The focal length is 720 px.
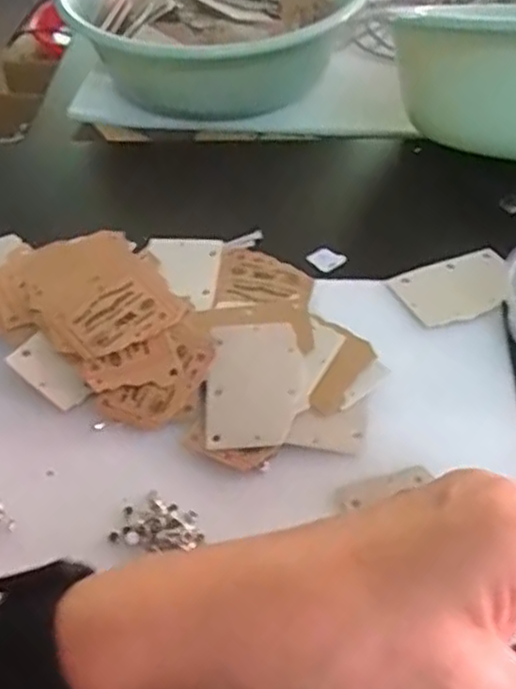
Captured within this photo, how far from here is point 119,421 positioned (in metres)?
0.416

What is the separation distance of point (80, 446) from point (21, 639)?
232 mm

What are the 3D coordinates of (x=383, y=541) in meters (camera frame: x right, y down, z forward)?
(0.031, 0.048, 0.172)

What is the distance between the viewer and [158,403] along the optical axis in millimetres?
419

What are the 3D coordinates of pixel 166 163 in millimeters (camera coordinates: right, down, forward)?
(-81, -160, 643)

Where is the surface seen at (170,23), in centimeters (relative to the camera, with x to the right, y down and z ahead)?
(-8.9, -32.4, 74.5)

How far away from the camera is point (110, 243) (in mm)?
474

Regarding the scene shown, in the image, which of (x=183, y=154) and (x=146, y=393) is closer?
(x=146, y=393)

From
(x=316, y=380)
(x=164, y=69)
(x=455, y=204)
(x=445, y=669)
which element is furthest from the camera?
(x=164, y=69)

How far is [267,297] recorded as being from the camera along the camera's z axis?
0.471m

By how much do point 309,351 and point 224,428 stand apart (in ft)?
0.237

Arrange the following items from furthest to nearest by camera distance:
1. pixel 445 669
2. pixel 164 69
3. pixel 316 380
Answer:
pixel 164 69
pixel 316 380
pixel 445 669

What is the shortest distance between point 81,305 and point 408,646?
1.095 ft

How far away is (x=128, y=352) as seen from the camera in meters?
0.431

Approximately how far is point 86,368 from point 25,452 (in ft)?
0.196

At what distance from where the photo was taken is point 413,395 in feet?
1.536

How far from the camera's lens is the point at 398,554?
170 millimetres

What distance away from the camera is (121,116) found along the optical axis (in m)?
0.770

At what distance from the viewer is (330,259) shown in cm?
52.3

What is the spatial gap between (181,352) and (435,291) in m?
0.180

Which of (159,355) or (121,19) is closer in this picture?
(159,355)

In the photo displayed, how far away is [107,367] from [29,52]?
1.195 metres

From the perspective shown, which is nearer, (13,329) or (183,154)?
(13,329)
